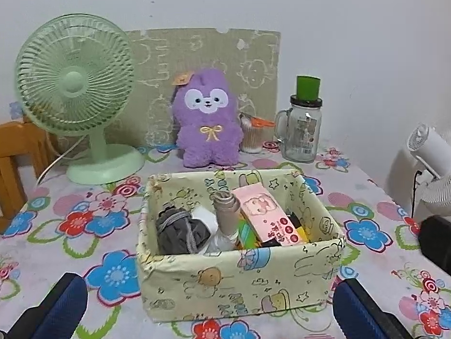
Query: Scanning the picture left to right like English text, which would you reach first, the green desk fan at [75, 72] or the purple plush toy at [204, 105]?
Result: The green desk fan.
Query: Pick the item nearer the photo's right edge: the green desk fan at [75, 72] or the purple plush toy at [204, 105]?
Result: The purple plush toy.
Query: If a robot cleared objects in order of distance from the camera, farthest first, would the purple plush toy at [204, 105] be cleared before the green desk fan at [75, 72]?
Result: Yes.
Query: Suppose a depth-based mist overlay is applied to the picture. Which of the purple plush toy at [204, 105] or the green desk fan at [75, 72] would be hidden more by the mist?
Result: The purple plush toy.
